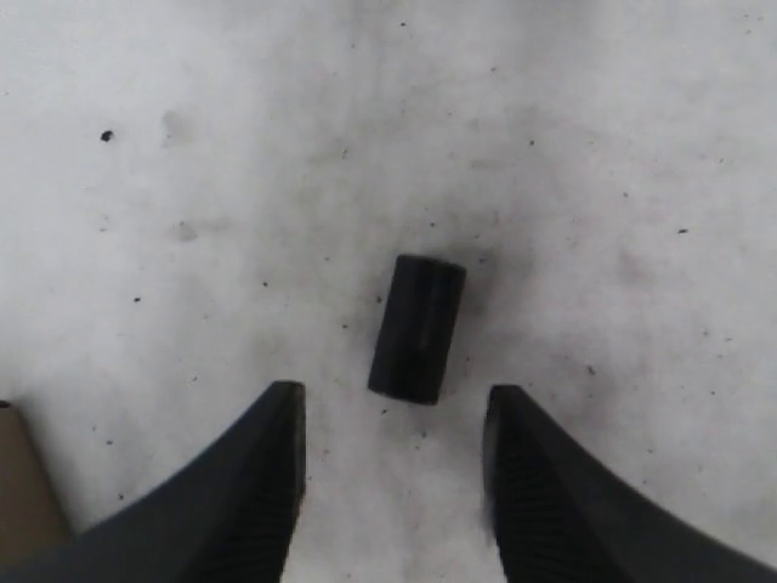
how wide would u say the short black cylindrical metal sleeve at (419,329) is 1.7 centimeters
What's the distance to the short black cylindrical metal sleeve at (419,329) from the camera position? 13.9 centimeters
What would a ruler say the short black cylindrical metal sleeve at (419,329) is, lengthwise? 3.4 centimeters
